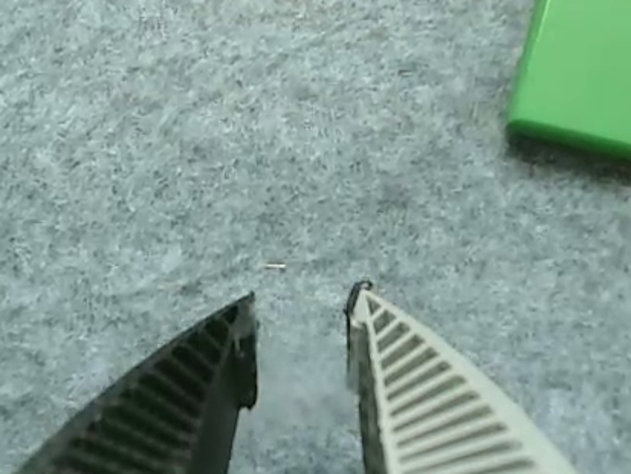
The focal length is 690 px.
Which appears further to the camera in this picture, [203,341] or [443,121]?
[443,121]

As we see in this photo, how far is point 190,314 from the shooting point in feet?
0.52

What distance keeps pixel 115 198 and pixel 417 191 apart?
0.07 meters

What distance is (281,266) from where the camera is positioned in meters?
0.16

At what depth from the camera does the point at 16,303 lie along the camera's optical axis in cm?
16.3

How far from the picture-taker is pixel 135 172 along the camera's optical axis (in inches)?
6.34

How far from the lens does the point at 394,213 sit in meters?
0.15

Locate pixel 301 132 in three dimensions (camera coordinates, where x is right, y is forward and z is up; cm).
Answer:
(-0.3, 15.8, 2.4)

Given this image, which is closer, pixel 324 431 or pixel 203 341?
pixel 203 341

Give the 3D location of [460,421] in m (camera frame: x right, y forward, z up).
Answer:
(0.020, 0.096, -0.025)

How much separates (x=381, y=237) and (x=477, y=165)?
27mm

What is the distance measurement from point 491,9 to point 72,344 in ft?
0.40

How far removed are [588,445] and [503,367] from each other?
0.02m

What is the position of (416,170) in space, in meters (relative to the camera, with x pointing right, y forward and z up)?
(0.023, 0.155, 0.015)

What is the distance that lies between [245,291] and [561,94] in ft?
0.26

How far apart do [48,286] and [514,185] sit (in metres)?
0.11

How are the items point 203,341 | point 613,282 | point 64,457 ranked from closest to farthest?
point 64,457 → point 203,341 → point 613,282

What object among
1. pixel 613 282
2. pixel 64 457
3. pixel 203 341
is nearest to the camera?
pixel 64 457

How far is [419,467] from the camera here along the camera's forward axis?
89mm

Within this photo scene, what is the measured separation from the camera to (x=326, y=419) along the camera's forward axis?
15.6cm

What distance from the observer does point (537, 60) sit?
144 millimetres

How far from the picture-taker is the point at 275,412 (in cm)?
15.7
